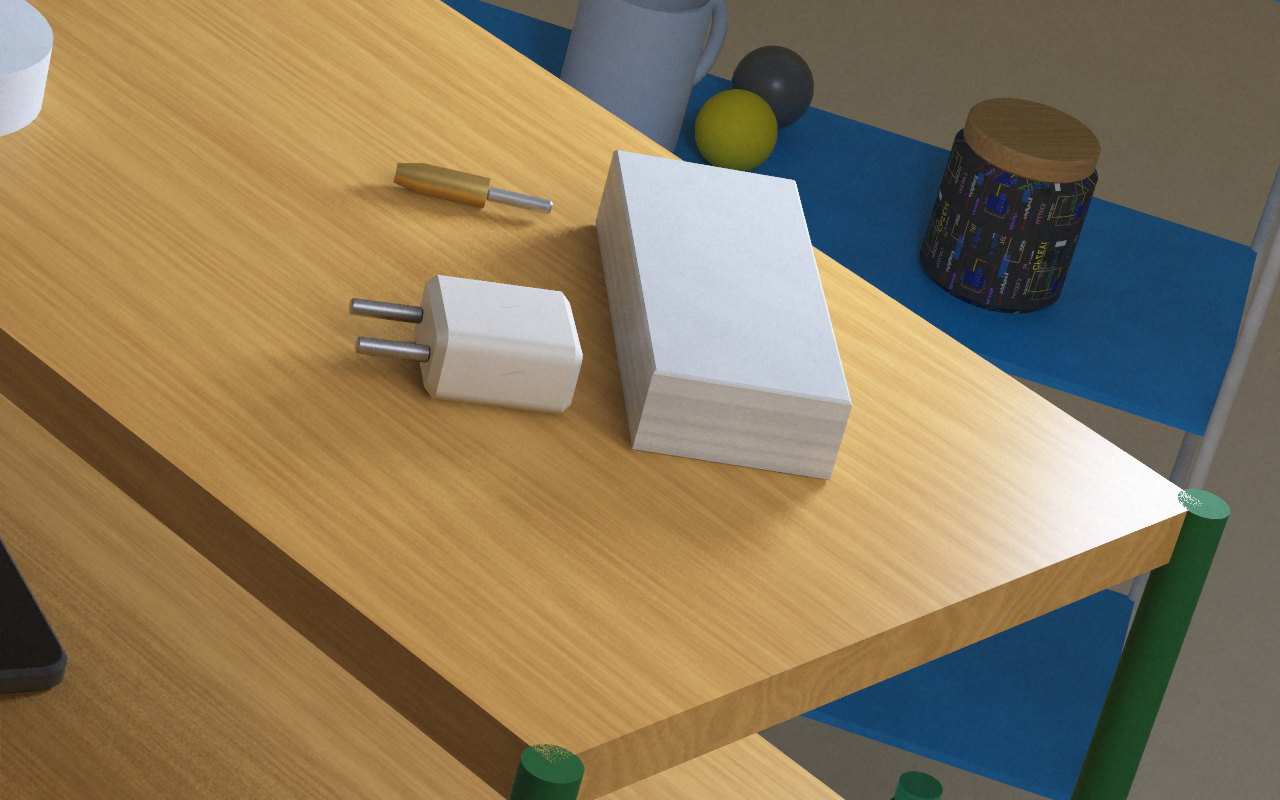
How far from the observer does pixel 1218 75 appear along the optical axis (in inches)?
166.42

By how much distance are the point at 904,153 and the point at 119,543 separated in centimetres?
143.3

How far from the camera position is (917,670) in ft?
8.471

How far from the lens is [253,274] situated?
1.055m

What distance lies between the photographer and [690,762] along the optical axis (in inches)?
46.46

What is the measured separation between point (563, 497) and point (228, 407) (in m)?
0.084

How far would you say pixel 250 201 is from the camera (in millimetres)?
1089

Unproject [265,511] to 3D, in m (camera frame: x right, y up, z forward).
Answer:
(-0.088, -0.026, 0.960)

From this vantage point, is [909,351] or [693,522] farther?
[909,351]

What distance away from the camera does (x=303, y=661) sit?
1178 mm

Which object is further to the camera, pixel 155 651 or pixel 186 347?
pixel 155 651

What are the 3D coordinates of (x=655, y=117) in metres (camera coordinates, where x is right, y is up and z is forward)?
(0.009, 0.171, 2.480)

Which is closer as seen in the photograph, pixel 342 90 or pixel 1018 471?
pixel 1018 471

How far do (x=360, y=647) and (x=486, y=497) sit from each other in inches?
2.67

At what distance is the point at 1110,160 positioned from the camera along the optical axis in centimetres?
398.4

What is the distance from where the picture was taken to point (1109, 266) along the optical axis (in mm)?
2520

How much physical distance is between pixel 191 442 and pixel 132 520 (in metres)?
0.248
